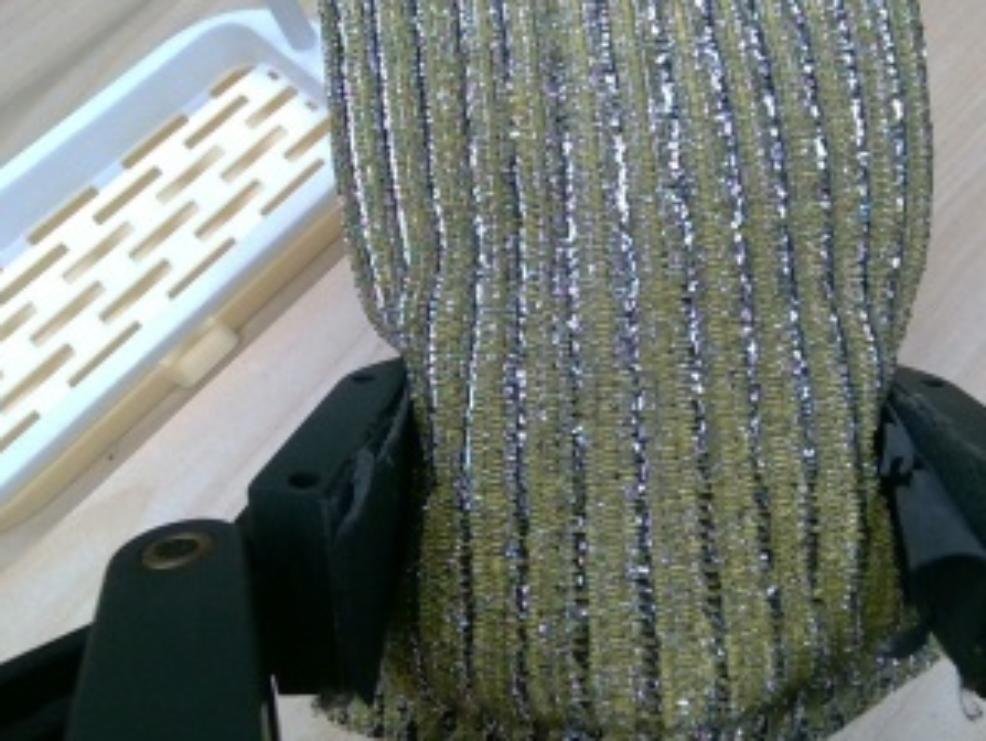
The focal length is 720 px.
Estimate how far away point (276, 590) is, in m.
0.067
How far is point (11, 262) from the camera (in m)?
0.194
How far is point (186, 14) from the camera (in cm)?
23.5
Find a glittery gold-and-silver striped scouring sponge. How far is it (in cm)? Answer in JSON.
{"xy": [633, 147], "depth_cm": 8.0}
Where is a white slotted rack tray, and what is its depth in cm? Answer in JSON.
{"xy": [74, 289], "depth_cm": 19.1}
